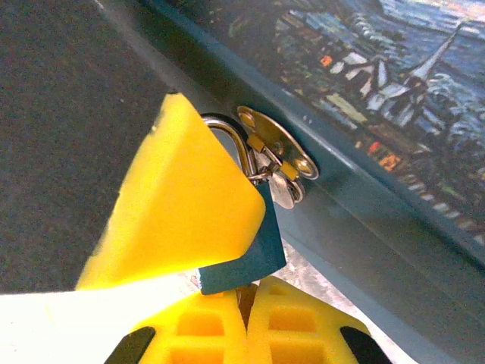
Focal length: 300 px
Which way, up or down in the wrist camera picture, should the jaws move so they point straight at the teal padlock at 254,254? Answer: up
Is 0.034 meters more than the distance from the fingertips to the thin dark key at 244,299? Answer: yes
